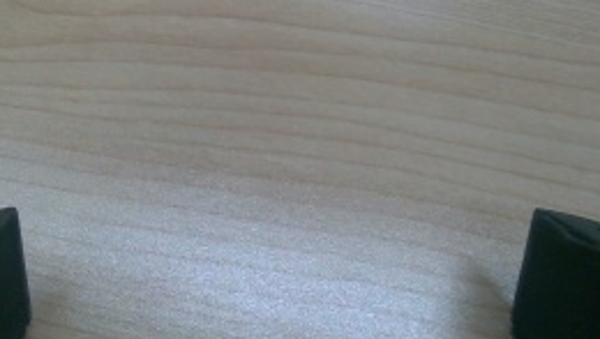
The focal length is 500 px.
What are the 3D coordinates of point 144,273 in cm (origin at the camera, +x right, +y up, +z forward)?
(-3.2, -2.1, 9.9)

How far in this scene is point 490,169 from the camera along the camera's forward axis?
12.4 centimetres

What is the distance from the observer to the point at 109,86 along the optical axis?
0.120m

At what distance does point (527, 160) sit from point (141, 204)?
9.0 centimetres

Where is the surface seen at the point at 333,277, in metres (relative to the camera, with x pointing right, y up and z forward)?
(0.007, -0.023, 0.105)

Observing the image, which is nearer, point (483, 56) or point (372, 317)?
point (372, 317)

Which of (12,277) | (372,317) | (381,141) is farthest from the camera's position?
(381,141)

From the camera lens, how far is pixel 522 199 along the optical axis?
0.397ft

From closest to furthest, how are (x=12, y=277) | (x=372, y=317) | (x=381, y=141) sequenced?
(x=12, y=277) → (x=372, y=317) → (x=381, y=141)

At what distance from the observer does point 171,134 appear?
0.116 meters

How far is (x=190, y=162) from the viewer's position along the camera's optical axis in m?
0.113

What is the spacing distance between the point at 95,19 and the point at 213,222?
0.218 ft

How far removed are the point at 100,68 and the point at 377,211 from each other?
0.249 ft

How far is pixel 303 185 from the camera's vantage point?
4.51 inches

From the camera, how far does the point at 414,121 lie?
12.7 cm

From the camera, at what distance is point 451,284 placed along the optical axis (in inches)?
4.27

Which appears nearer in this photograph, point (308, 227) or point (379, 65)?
point (308, 227)

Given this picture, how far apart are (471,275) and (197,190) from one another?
0.061 meters

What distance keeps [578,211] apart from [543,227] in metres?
0.045

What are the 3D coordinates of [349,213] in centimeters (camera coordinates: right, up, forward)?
(1.0, -1.0, 11.3)

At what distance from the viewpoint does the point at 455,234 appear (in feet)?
0.375

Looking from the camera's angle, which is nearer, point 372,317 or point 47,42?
point 372,317

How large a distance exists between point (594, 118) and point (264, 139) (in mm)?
81
